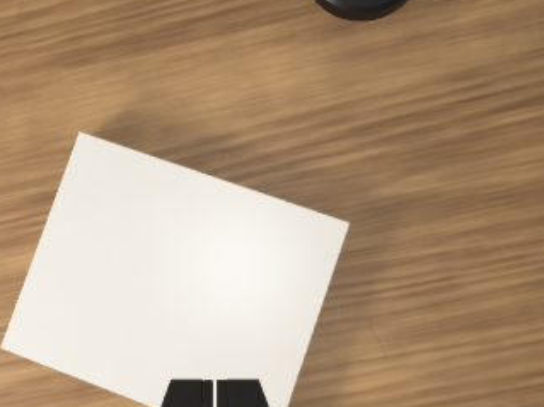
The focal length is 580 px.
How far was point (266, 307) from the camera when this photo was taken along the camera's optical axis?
0.409m

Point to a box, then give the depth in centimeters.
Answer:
(173, 280), 41.0 centimeters

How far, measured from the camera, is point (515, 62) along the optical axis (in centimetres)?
44.7

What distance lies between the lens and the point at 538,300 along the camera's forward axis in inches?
17.00

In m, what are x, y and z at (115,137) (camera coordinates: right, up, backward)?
(-0.122, 0.052, -0.440)

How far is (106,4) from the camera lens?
1.474ft

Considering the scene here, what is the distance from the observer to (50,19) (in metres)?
0.448

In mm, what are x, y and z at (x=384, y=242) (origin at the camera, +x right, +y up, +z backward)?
(81, -29, -435)

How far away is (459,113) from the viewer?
1.455 feet

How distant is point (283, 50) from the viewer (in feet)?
1.466

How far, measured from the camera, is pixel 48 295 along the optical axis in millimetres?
408
